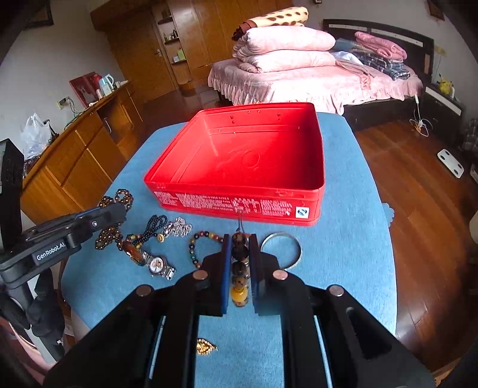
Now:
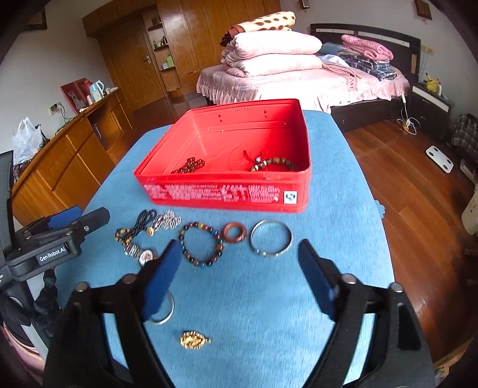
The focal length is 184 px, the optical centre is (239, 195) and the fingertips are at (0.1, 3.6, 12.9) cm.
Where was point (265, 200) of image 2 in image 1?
[277, 213]
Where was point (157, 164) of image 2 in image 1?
[168, 167]
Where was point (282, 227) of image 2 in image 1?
[292, 242]
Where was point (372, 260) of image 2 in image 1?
[378, 278]
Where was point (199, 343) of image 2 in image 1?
[206, 350]
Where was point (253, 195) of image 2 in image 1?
[265, 208]
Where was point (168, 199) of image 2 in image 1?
[178, 206]
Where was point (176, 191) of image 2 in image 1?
[187, 199]
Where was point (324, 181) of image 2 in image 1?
[336, 193]
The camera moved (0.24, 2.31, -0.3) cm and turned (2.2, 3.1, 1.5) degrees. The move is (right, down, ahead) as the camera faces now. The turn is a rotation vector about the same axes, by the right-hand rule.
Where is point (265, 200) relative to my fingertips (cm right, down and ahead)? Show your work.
Match in image 1: (277, 213)
Lens distortion: small
With the camera's turn undone = (277, 213) rotated by (-2.2, -3.1, -1.5) degrees = (267, 219)
Parallax in y = 219 − 200 = 19 px
Pixels from centre = 219 − 195 = 24 px
Depth = (focal length × move down − pixels from centre × move ahead) / parallax = (184 × 2.31 − 24 × (-0.3)) / 19 = (425.04 − (-7.2)) / 19 = 432.24 / 19 = 22.7 cm
Right of the camera = (x − centre x) × depth / focal length = (265 − 239) × 22.7 / 184 = 3.2 cm
Down from the camera = (y − centre y) × depth / focal length = (200 − 195) × 22.7 / 184 = 0.6 cm
From the fingertips = (right, down, depth) − fingertips = (3.2, 0.6, 22.7) − (0.1, 3.6, 12.9) = (3.1, -3.0, 9.8) cm
Between the fingers? no
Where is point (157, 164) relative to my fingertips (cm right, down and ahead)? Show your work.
Match in image 1: (168, 167)
Lens distortion: too large to triangulate
Estimated depth ≈ 29.8 cm
Right of the camera ≈ -14.4 cm
Down from the camera ≈ -5.5 cm
From the fingertips = (right, down, depth) − fingertips = (-14.4, -5.5, 29.8) − (0.1, 3.6, 12.9) = (-14.5, -9.1, 16.9) cm
Between the fingers? no
